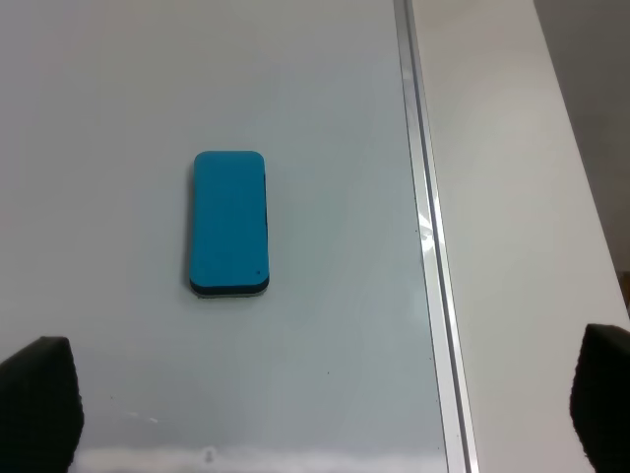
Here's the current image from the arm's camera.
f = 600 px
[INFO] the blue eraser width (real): 51 mm
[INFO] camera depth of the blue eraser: 412 mm
